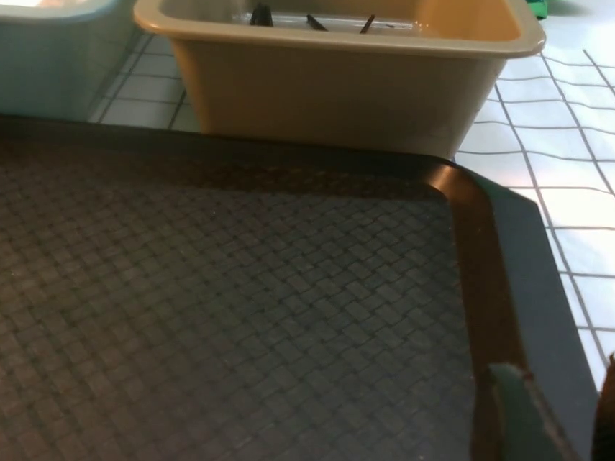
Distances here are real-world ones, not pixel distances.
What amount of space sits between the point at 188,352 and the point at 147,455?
0.173ft

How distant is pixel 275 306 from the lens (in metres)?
0.321

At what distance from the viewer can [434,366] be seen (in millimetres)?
295

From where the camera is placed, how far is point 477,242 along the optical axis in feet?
1.158

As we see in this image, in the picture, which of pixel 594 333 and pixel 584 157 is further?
pixel 584 157

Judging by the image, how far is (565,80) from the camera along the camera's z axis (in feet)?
1.815

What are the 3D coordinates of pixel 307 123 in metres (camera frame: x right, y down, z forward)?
(0.000, -0.070, 0.425)

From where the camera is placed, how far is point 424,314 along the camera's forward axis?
322 mm

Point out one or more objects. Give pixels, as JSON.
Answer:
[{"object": "black chopsticks", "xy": [313, 21]}]

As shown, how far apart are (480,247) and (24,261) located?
0.236 metres

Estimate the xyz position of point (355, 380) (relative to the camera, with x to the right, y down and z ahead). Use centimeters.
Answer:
(2.1, 6.6, 28.8)

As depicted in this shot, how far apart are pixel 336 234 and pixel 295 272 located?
0.040 m

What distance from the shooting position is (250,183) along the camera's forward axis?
0.402 m

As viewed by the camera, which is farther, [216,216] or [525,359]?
[216,216]

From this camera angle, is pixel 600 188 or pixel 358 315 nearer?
pixel 358 315

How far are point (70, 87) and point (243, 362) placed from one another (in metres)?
0.244

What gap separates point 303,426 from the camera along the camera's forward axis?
26.8 cm

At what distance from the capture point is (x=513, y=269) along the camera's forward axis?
1.045 ft
